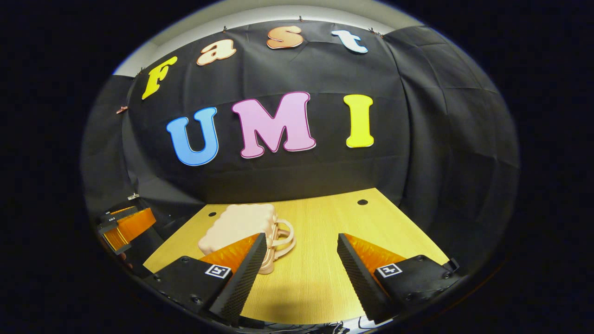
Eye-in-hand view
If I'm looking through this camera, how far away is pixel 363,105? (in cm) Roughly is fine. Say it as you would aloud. sixty-three centimetres
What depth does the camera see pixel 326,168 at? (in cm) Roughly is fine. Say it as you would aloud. seventy-five centimetres
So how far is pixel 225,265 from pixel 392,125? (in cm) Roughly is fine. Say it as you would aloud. ninety-two centimetres
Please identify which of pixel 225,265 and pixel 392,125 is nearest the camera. pixel 225,265
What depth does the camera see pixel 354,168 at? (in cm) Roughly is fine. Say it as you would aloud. seventy-six centimetres
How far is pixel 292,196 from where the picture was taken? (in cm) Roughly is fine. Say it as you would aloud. eighty-three centimetres
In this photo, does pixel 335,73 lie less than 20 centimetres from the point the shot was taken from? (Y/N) N
